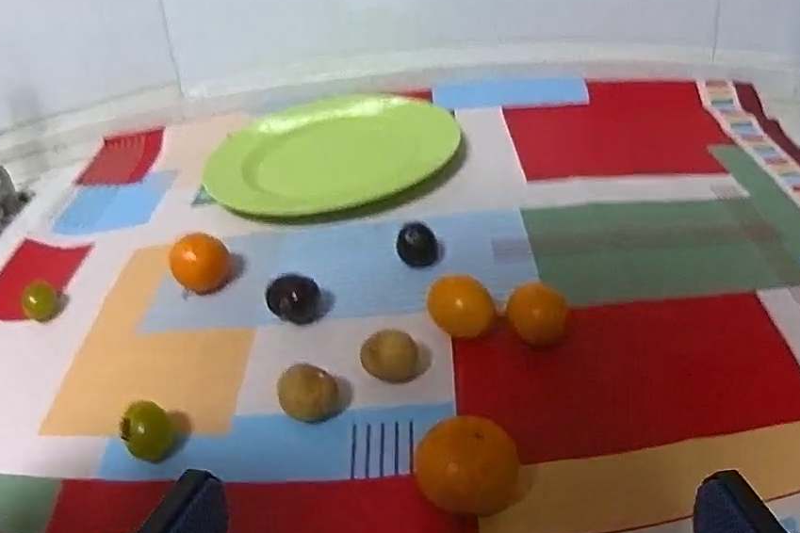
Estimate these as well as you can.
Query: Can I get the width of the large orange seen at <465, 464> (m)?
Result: approx. 0.041 m
